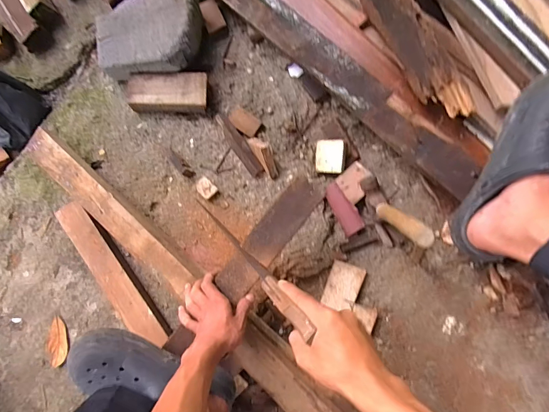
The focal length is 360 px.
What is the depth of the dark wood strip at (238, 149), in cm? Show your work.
Opposite edges: (219, 113), (259, 177)
Actual size across the view ≈ 14.7 cm
Size in the image = √((259 − 219)² + (177 − 113)²) = 75 px
Distance = focal length × actual size / size in the image = 360 × 14.7 / 75 = 70.6 cm
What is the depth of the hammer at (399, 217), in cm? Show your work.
Opposite edges: (360, 183), (430, 247)
Actual size across the view ≈ 15.1 cm
Size in the image = √((430 − 360)² + (247 − 183)²) = 95 px
Distance = focal length × actual size / size in the image = 360 × 15.1 / 95 = 57.2 cm
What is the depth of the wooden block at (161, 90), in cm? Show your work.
Opposite edges: (124, 91), (207, 93)
Actual size across the view ≈ 16.4 cm
Size in the image = √((207 − 124)² + (93 − 91)²) = 83 px
Distance = focal length × actual size / size in the image = 360 × 16.4 / 83 = 71.1 cm
